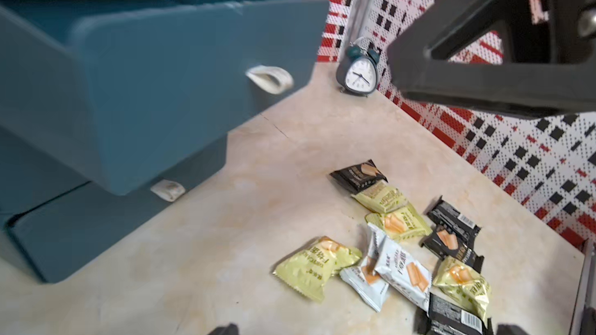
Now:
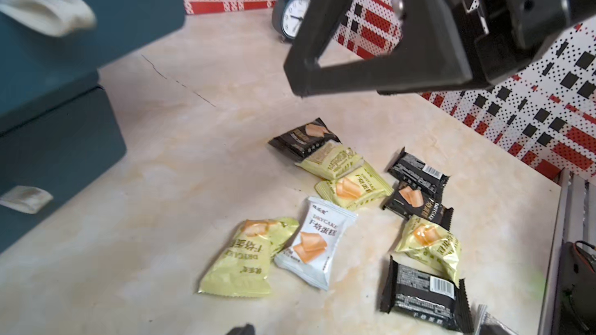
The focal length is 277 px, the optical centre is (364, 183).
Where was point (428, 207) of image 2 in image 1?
[461, 251]
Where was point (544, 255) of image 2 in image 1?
[567, 316]
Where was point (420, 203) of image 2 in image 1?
[455, 246]
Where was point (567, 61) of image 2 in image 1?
[595, 141]
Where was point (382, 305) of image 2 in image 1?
[419, 328]
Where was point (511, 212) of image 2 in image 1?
[536, 270]
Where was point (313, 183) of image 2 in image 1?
[364, 213]
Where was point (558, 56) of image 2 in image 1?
[586, 136]
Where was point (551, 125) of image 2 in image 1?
[577, 196]
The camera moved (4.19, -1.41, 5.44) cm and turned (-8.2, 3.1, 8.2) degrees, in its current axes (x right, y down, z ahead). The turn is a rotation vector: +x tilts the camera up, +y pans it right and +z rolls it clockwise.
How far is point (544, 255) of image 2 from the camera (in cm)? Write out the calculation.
In image 1: (567, 316)
Lens distortion: small, but non-square pixels can throw off triangulation
Depth by eye ~ 36.7 cm
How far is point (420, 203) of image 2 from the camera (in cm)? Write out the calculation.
In image 1: (455, 246)
Lens distortion: small
Corrected for the turn = (455, 246) rotated by (8.2, -3.1, -8.2) degrees = (442, 193)
Parallax in x = 442 - 420 = 22 px
Pixels from centre = 442 - 364 = 78 px
Depth = (focal length * move right - pixels from centre * move ahead) / parallax = (277 * 4.19 - 78 * 5.44) / 22 = (1160.63 - 424.32) / 22 = 736.31 / 22 = 33.5 cm
